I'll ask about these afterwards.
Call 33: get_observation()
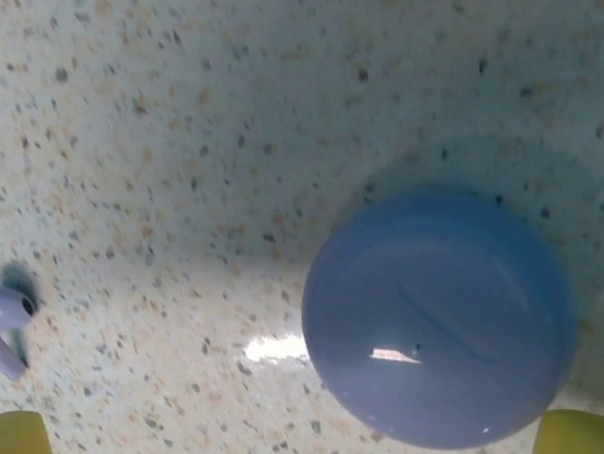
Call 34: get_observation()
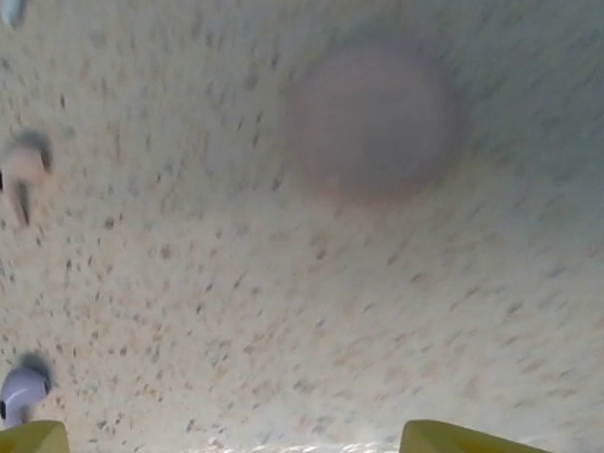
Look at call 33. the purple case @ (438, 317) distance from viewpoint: 91 mm
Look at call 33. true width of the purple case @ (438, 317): 48 mm
